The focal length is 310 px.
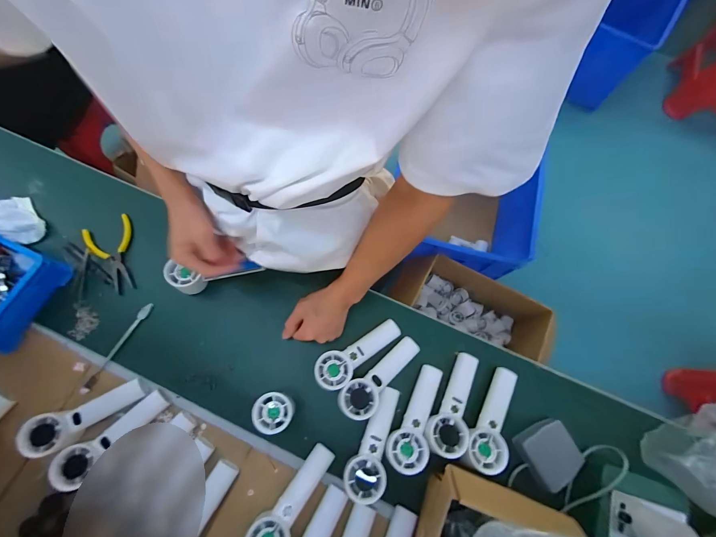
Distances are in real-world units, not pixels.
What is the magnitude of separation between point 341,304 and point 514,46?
395 mm

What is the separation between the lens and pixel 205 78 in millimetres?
228

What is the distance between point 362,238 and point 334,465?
1.169 ft

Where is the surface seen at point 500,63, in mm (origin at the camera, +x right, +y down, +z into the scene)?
(78, -111, 171)

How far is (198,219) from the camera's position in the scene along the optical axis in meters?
0.426

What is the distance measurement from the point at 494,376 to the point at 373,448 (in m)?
0.229

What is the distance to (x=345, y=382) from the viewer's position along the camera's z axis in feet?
1.573

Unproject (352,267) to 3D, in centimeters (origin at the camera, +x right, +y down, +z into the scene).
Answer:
(-0.8, -0.1, 47.4)

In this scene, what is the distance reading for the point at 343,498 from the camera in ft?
1.513

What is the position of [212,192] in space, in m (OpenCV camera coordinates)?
(-0.185, -0.096, 0.396)

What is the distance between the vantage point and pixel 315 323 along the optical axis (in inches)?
19.88

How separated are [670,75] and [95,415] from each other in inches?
106.34

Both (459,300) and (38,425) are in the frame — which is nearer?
(38,425)

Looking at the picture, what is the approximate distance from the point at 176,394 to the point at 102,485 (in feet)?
0.456

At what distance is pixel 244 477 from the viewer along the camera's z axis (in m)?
0.470

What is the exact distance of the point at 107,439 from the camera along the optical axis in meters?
0.457

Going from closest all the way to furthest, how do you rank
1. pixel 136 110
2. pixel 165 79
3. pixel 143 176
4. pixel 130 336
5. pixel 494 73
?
pixel 494 73, pixel 165 79, pixel 136 110, pixel 130 336, pixel 143 176

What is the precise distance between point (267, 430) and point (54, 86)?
133.0 centimetres

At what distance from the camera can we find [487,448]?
459 mm

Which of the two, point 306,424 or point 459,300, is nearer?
point 306,424

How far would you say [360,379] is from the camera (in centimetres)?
48.7

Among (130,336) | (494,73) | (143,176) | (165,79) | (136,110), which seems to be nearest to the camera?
(494,73)

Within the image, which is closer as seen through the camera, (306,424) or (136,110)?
(136,110)
